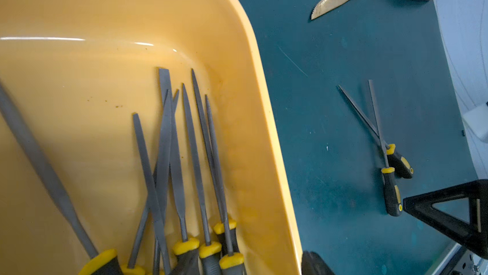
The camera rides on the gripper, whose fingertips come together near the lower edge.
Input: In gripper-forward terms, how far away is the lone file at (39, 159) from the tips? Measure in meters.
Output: 0.03
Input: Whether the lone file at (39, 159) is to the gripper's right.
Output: No.
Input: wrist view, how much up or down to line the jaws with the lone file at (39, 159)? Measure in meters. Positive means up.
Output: +0.04
